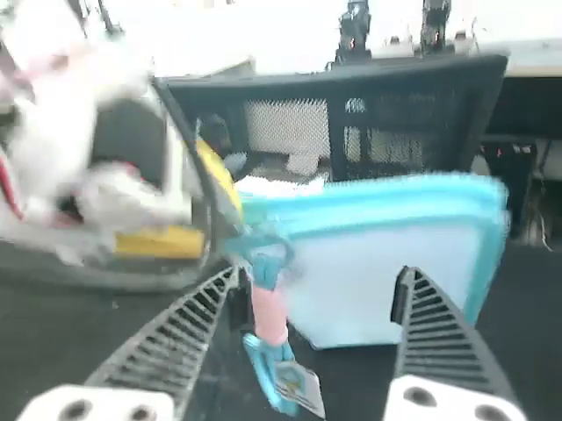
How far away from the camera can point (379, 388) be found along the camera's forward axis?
28.8 centimetres

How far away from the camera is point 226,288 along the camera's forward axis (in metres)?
0.12

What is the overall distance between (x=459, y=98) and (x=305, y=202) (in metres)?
0.30

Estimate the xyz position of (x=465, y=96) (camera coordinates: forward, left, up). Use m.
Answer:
(0.412, -0.184, 0.119)

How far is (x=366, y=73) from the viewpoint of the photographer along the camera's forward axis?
41.9 cm

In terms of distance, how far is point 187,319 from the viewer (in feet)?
0.33

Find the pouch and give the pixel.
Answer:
(387, 254)

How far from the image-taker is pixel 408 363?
0.293 ft

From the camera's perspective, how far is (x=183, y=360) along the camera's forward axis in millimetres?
88

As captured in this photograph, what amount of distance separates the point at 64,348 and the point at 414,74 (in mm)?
427

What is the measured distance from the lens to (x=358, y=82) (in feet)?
1.41

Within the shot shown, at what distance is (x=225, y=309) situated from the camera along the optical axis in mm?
111

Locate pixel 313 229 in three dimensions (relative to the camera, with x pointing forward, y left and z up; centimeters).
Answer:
(19.3, -1.2, -0.9)

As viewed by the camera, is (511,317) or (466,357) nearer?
(466,357)

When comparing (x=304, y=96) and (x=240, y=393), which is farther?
(x=304, y=96)

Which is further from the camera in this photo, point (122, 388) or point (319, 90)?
point (319, 90)

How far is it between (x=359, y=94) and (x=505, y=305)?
0.847 feet

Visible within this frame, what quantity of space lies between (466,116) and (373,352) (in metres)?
0.27
